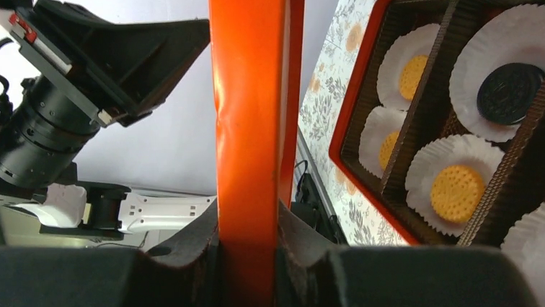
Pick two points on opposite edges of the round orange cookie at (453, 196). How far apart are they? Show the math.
Real span: about 4.9 cm
Opposite edges: (443, 217), (468, 167)
Span in the image = sqrt((468 - 443)^2 + (217 - 167)^2) = 56 px
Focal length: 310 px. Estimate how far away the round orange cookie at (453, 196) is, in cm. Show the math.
Distance from the camera = focal length * real span / span in the image = 310 * 4.9 / 56 = 27.1 cm
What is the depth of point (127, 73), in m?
0.229
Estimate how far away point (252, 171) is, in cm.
7.7
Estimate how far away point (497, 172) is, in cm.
20.6
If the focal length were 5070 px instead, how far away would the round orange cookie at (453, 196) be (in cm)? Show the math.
Distance from the camera = focal length * real span / span in the image = 5070 * 4.9 / 56 = 443.6 cm
